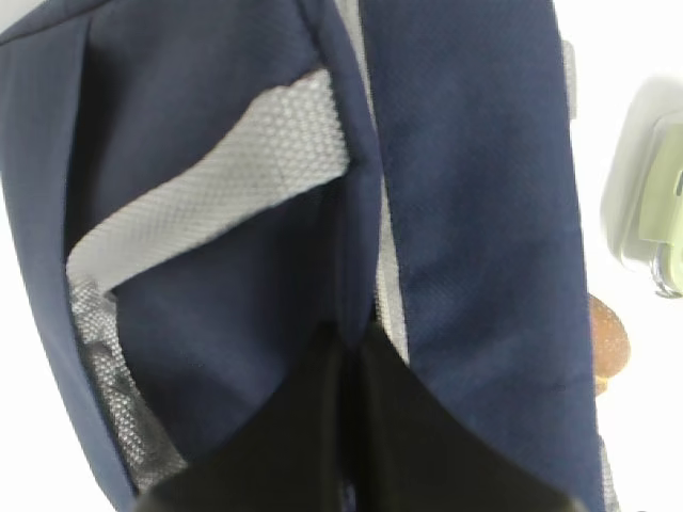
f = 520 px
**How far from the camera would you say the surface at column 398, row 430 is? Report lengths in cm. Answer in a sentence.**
It's roughly 7.5 centimeters from the lens.

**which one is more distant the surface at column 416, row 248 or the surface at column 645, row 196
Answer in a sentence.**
The surface at column 645, row 196 is more distant.

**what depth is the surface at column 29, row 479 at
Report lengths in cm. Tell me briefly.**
About 30.5 centimeters.

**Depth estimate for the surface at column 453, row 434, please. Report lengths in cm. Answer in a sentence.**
It's roughly 7.5 centimeters from the lens.

